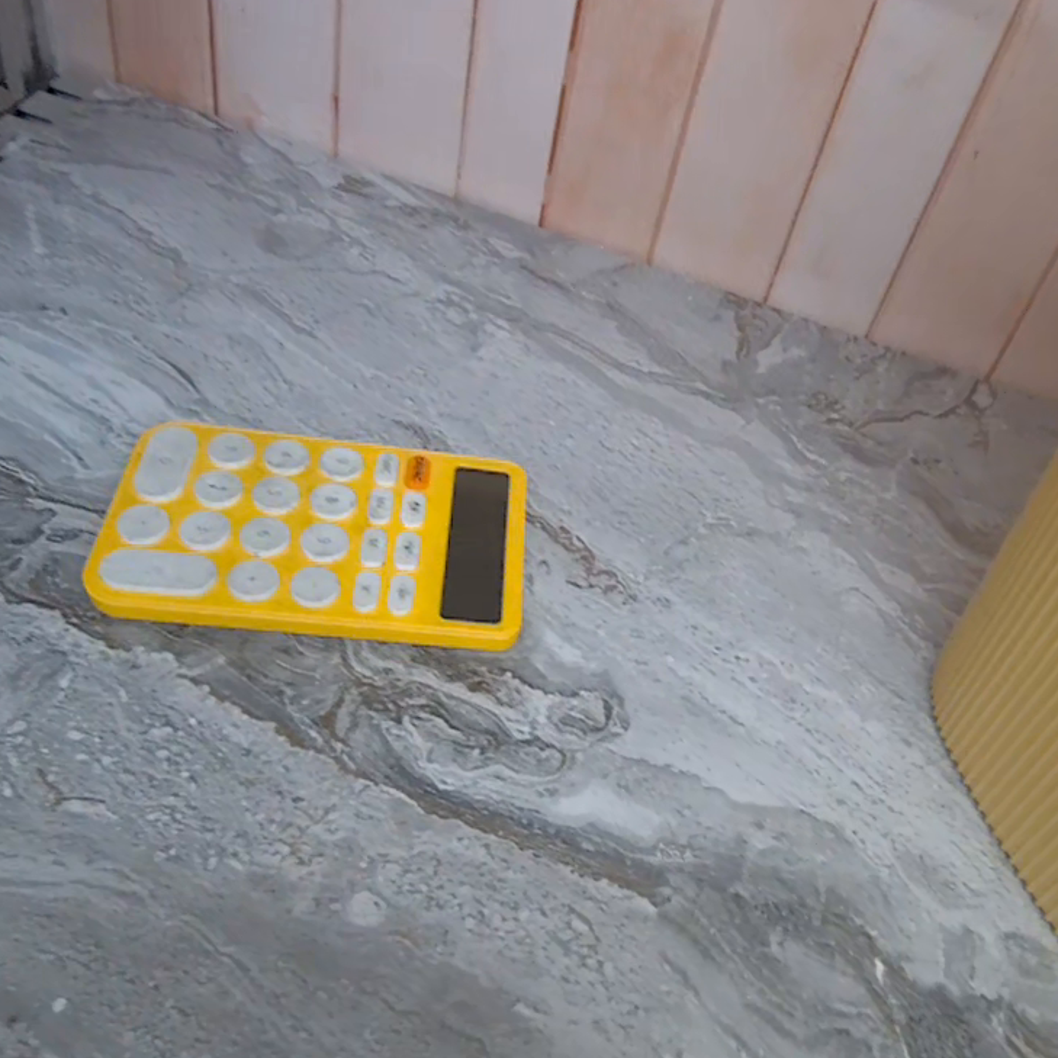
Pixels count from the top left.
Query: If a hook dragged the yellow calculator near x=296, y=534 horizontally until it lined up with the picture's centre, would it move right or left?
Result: Right
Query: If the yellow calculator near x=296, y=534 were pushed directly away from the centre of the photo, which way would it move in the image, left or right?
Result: Left
